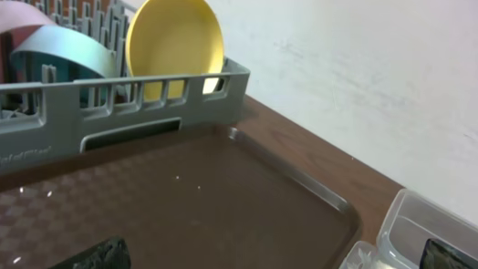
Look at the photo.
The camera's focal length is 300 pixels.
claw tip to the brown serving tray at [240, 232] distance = 25.1 cm
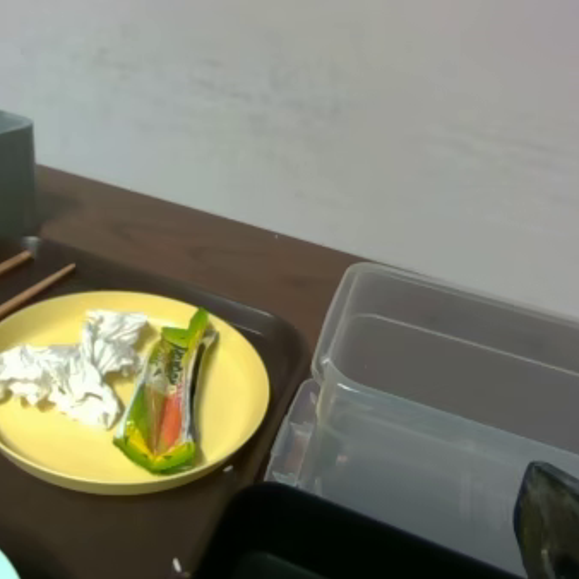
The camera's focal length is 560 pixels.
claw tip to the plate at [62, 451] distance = 23.7 cm
